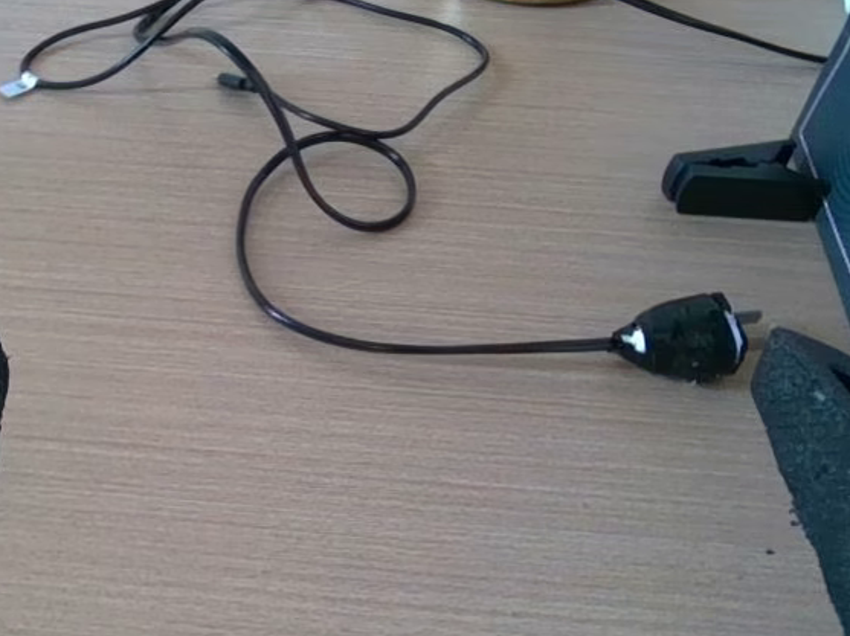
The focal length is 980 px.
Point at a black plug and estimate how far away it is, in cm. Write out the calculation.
Position in the image: (684, 342)
Opposite edges: (668, 375), (697, 295)
Size in the image = √((697 − 668)² + (375 − 295)²) = 85 px
Real size ≈ 3.1 cm
Distance = focal length × real size / size in the image = 980 × 3.1 / 85 = 35.7 cm
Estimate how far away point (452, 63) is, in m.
0.464
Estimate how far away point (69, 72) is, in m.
0.457
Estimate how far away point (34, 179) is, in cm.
40.8
